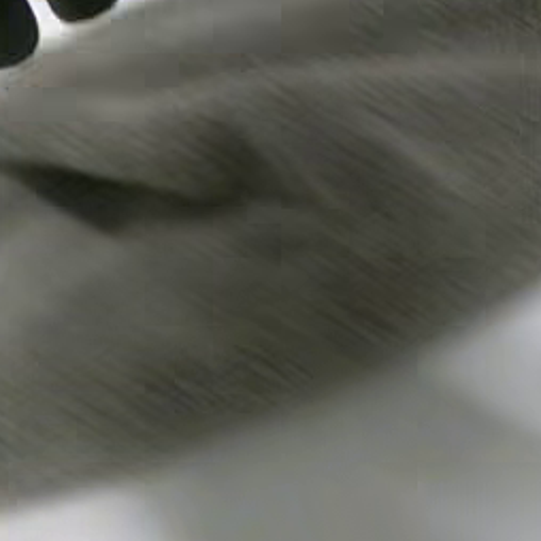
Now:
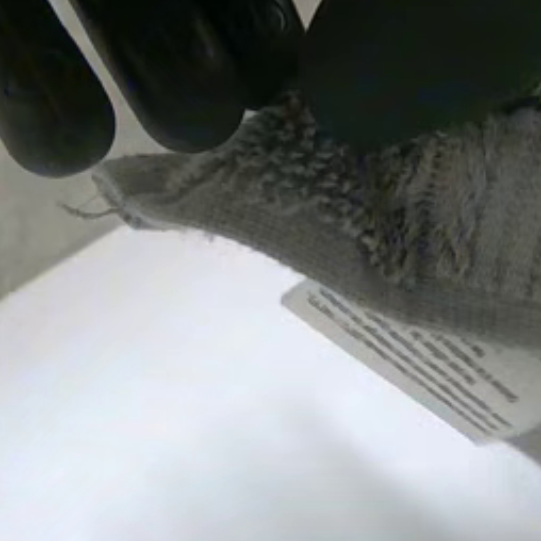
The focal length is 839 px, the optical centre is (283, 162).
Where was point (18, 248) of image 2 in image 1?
out of view
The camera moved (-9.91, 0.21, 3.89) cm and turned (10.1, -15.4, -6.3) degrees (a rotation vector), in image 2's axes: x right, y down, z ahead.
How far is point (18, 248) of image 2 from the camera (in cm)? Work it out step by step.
Same point in image 1: out of view, so can't triangulate
Depth ≈ 66.4 cm
